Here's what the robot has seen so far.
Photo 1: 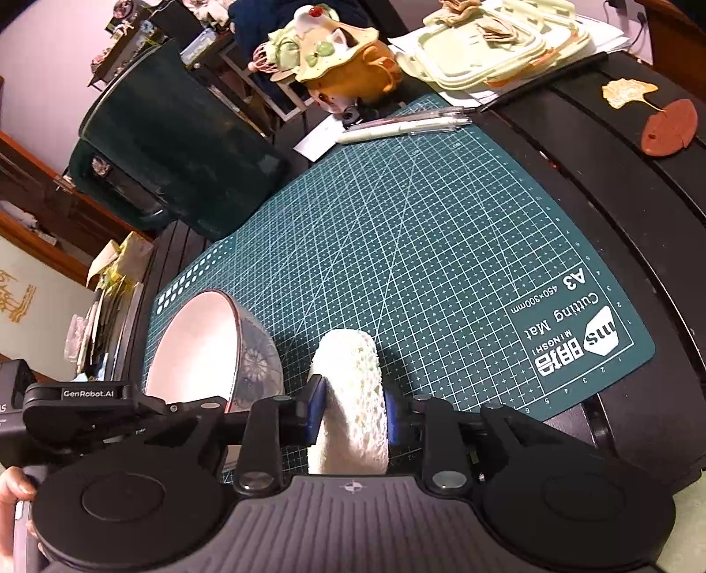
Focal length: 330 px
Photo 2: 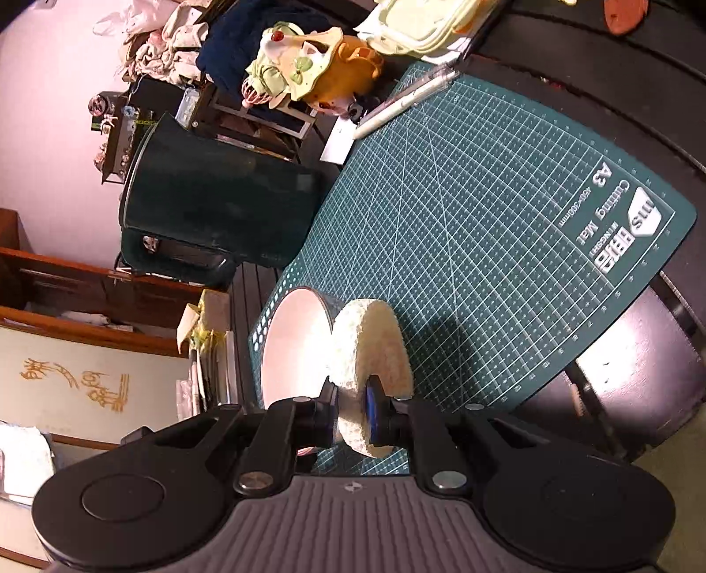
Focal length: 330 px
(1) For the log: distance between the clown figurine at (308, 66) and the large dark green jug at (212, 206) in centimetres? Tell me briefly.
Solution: The distance is about 19 cm.
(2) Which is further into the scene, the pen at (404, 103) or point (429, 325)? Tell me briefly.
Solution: the pen at (404, 103)
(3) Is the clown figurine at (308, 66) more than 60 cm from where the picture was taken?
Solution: no
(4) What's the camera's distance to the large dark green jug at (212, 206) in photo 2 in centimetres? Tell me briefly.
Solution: 33 cm from the camera.
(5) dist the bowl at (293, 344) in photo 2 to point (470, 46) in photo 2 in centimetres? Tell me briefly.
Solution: Around 29 cm, point to point.
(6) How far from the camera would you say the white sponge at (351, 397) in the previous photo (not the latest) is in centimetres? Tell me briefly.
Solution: The white sponge at (351, 397) in the previous photo (not the latest) sits about 12 cm away.
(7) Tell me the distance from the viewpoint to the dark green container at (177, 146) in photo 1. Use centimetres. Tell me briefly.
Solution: 27 cm.
